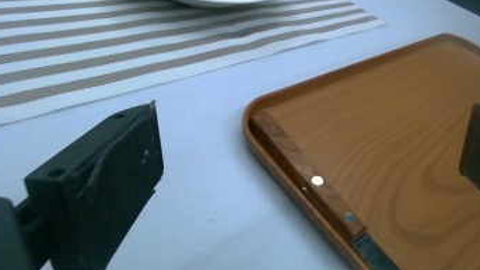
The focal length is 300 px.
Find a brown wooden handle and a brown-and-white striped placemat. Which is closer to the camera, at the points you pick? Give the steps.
Brown wooden handle: at (291, 160), depth ≈ 18.5 cm
Brown-and-white striped placemat: at (90, 39), depth ≈ 24.5 cm
Compare the depths: 18.5 < 24.5
Closer to the camera: brown wooden handle
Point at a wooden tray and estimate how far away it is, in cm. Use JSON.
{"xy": [371, 119], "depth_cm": 25.2}
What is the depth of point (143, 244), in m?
0.144
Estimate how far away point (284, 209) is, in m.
0.175
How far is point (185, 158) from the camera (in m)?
0.185
